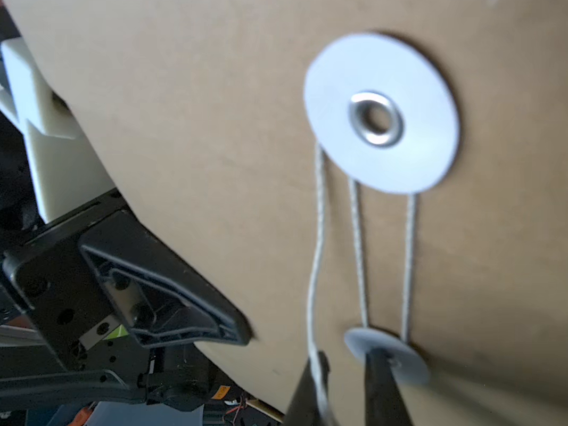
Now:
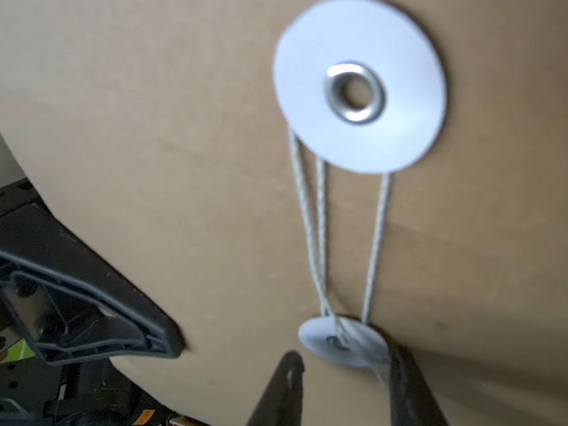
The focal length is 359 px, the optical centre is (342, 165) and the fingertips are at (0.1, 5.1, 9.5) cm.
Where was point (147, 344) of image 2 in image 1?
[220, 332]
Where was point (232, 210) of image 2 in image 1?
[283, 218]
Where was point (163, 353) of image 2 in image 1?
[234, 341]
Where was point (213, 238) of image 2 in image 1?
[269, 242]
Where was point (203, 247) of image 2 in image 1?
[261, 250]
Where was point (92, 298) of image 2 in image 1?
[174, 292]
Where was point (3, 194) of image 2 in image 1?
[99, 202]
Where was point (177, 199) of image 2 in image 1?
[237, 207]
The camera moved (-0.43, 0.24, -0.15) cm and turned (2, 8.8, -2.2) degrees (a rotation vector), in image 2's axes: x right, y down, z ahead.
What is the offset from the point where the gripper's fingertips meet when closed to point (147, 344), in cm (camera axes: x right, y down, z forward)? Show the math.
Match in image 1: (220, 332)
Lens distortion: small, but non-square pixels can throw off triangulation
Estimated depth ~ 12.9 cm
Right of the camera ~ -7.0 cm
Down from the camera ~ 6.0 cm
From the fingertips = (right, down, depth) - fingertips = (-7.0, 6.0, 12.9) - (0.1, 5.1, 9.5) = (-7.1, 0.9, 3.4) cm
Would the fingertips close on that exact spot? no
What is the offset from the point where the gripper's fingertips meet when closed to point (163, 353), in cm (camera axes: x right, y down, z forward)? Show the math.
Match in image 1: (234, 341)
Lens distortion: small, but non-square pixels can throw off triangulation
Estimated depth ~ 12.8 cm
Right of the camera ~ -6.4 cm
Down from the camera ~ 6.3 cm
From the fingertips = (right, down, depth) - fingertips = (-6.4, 6.3, 12.8) - (0.1, 5.1, 9.5) = (-6.5, 1.2, 3.3) cm
Would the fingertips close on that exact spot? no
